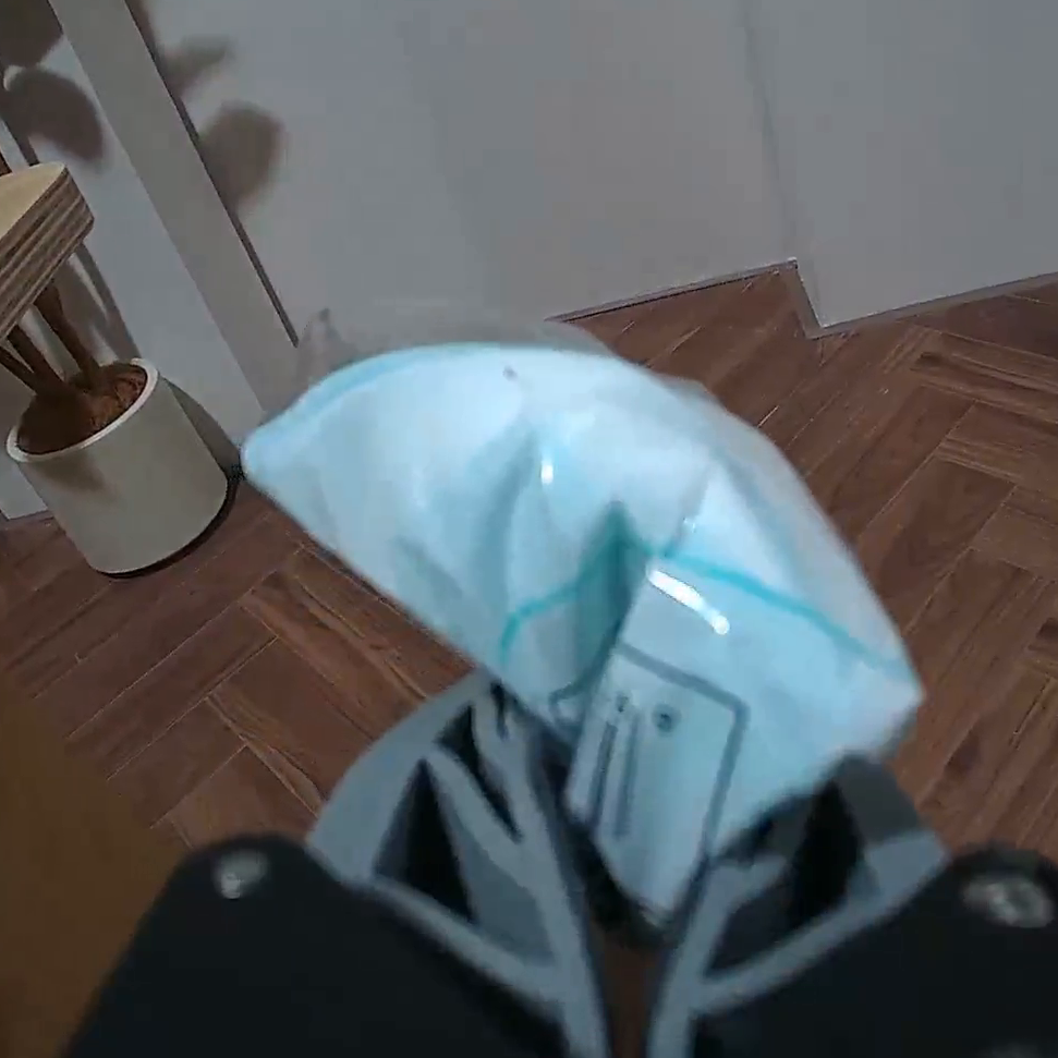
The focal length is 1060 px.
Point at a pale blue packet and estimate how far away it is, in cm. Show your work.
Location: (571, 549)
Opposite edges: (406, 348), (810, 791)
Size in the image = √((810 − 406)² + (791 − 348)²) = 600 px
Actual size ≈ 5.9 cm
Depth = focal length × actual size / size in the image = 1060 × 5.9 / 600 = 10.4 cm
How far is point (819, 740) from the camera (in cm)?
9.2
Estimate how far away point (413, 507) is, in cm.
10.4
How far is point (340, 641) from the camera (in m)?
1.189
